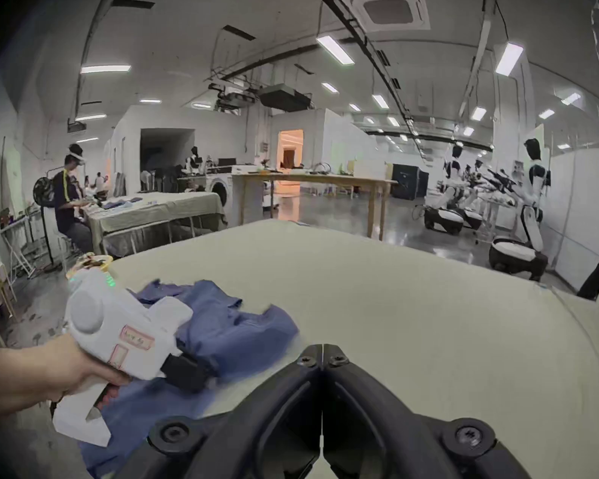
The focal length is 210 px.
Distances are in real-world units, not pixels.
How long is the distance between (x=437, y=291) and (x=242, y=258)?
0.66 metres

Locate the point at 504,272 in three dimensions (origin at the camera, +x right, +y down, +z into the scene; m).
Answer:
(2.119, 0.298, 1.512)

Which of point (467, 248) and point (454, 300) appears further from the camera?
point (467, 248)

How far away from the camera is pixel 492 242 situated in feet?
5.78

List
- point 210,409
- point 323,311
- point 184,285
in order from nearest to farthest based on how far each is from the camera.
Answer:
point 210,409 < point 323,311 < point 184,285

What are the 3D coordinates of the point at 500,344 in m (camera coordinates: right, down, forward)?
(0.431, 0.222, 0.284)

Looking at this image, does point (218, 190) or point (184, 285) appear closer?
point (184, 285)

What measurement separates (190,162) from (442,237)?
20.293ft

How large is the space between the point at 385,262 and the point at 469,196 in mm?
4237

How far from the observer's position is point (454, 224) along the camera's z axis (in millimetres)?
2886

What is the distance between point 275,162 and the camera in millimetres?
7914

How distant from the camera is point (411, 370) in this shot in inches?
10.89

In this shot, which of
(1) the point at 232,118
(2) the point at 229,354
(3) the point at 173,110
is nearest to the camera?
(2) the point at 229,354

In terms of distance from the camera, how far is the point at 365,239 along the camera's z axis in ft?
3.31

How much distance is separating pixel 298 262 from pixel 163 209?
1412mm

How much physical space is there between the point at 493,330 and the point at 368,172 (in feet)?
5.68

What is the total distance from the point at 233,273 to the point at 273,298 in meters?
0.20

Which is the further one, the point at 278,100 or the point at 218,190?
the point at 278,100

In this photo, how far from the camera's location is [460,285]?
552 millimetres

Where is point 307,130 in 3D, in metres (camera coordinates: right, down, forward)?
(0.190, -3.774, 6.852)

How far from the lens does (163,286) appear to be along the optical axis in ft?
1.75

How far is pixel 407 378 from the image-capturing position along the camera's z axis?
263mm

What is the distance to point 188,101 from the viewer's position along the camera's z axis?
18.790 feet
